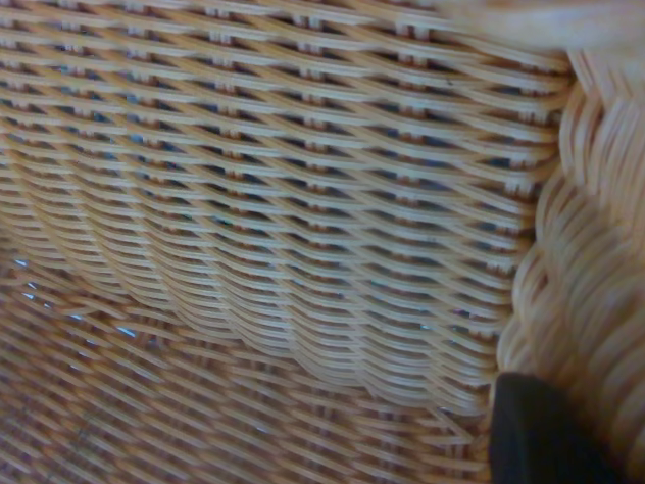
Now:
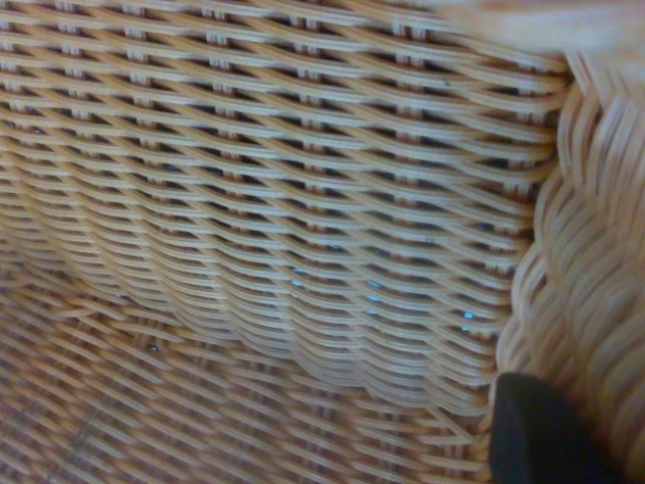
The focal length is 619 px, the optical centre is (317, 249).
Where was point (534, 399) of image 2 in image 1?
on the gripper
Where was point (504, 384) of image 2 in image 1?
on the gripper
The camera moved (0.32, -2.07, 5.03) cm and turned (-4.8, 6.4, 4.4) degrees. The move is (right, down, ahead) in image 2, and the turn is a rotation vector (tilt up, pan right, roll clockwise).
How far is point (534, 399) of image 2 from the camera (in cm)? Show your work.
Match in image 1: it moves with the camera, so can't triangulate
Depth: about 10.9 cm
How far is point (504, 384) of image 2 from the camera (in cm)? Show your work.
Match in image 1: it moves with the camera, so can't triangulate
Depth: about 12.0 cm
